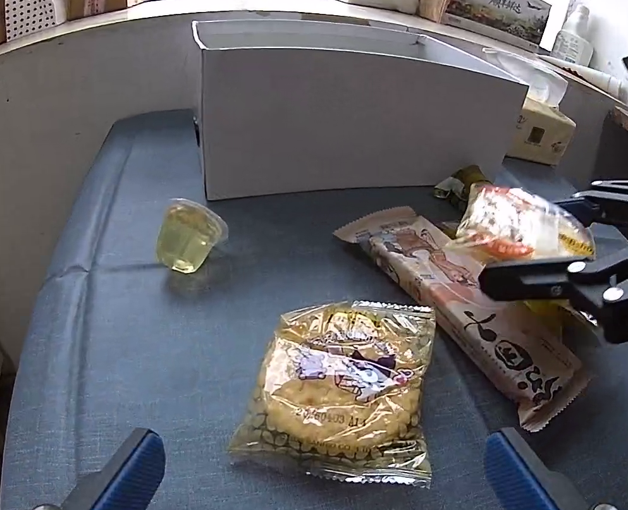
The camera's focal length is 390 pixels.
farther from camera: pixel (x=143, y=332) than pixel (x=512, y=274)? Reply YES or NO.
YES
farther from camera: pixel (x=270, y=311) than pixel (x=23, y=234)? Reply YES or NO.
NO
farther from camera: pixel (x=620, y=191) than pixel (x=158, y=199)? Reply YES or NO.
NO
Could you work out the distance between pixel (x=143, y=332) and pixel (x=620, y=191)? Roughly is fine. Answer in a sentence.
They're about 299 millimetres apart.
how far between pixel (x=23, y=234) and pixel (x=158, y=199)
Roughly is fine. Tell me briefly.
Just about 393 millimetres.
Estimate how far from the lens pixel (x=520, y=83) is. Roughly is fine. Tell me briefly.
301 millimetres, roughly.
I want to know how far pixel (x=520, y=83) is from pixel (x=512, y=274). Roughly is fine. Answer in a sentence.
That's roughly 244 millimetres.
